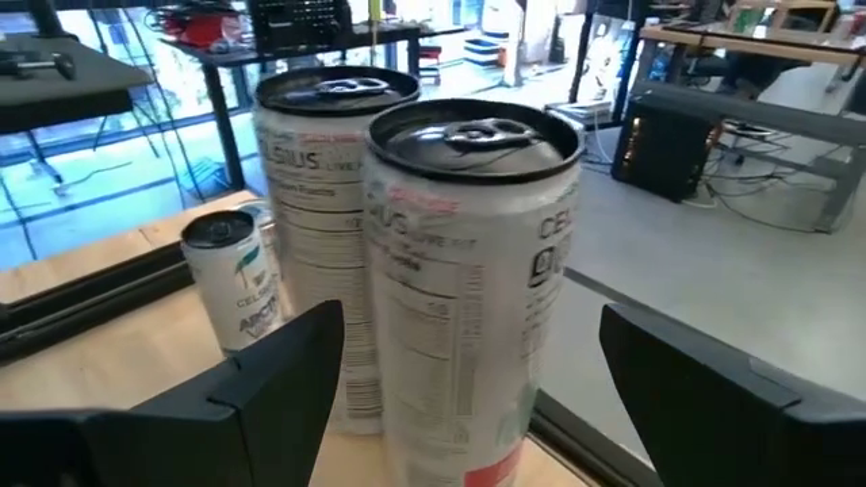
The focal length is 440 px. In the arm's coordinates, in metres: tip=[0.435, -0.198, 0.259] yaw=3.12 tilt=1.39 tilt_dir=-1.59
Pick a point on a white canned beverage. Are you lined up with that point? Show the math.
White canned beverage: pixel (470, 168)
Where the gripper would land if lowered vertically: (484, 318)
Offset right in the image ≈ -0.004 m
Offset up in the image ≈ 0.012 m
Image right, in the arm's axes = (cos(yaw), sin(yaw)) = (cos(3.12), sin(3.12)) = (-1.000, 0.022)
Image up, in the arm's axes = (-sin(yaw), cos(yaw)) = (-0.022, -1.000)
Move = offset right × image right + offset up × image up = -0.004 × (-1.000, 0.022) + 0.012 × (-0.022, -1.000) = (0.004, -0.012) m
Goal = tip + move = (0.435, -0.198) + (0.004, -0.012) = (0.439, -0.210) m
Length of the move = √(0.004² + (-0.012)²) = 0.013 m
Lined up (within 0.02 m)? 0.013 < 0.02, so yes
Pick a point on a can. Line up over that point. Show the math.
Can: pixel (320, 103)
Where the gripper would land if lowered vertically: (484, 318)
Offset right in the image ≈ -0.048 m
Offset up in the image ≈ 0.052 m
Image right, in the arm's axes = (cos(yaw), sin(yaw)) = (cos(3.12), sin(3.12)) = (-1.000, 0.022)
Image up, in the arm's axes = (-sin(yaw), cos(yaw)) = (-0.022, -1.000)
Move = offset right × image right + offset up × image up = -0.048 × (-1.000, 0.022) + 0.052 × (-0.022, -1.000) = (0.047, -0.053) m
Goal = tip + move = (0.435, -0.198) + (0.047, -0.053) = (0.482, -0.251) m
Length of the move = √(0.047² + (-0.053)²) = 0.071 m
Lined up to begin with (within 0.02 m)? 0.071 ≥ 0.02, so no
